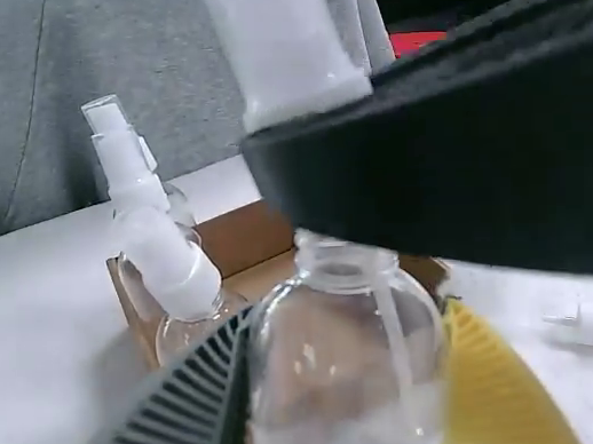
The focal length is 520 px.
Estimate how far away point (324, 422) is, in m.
0.107
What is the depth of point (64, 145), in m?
0.448
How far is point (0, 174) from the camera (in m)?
0.439
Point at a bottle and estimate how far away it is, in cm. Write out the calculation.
Position in the image: (346, 356)
Edges: (250, 355), (444, 355)
Size in pixels = 444 − 250 = 194 px
True size ≈ 4.1 cm
Depth = focal length × true size / size in pixels = 520 × 4.1 / 194 = 11.0 cm
